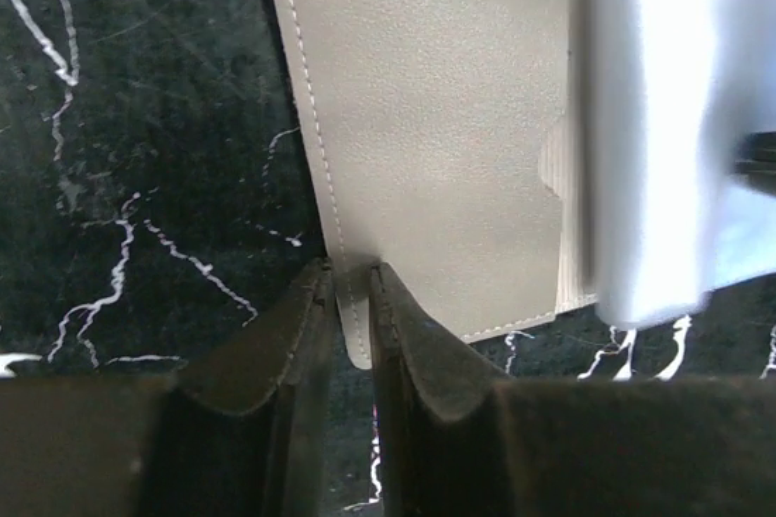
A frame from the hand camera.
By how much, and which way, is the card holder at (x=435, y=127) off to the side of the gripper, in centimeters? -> For the fingers to line up with the card holder at (x=435, y=127), the hand should shift 2.0 centimeters right.
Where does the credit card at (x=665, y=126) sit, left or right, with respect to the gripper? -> To reach the credit card at (x=665, y=126), the hand has to go right.
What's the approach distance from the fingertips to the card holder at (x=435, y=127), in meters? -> Projected onto the approach axis, the distance from the fingertips to the card holder at (x=435, y=127) comes to 0.019 meters.
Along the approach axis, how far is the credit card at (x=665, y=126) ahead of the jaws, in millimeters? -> The gripper's remaining advance to be level with the credit card at (x=665, y=126) is 15 millimeters.
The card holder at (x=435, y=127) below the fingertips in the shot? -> No.
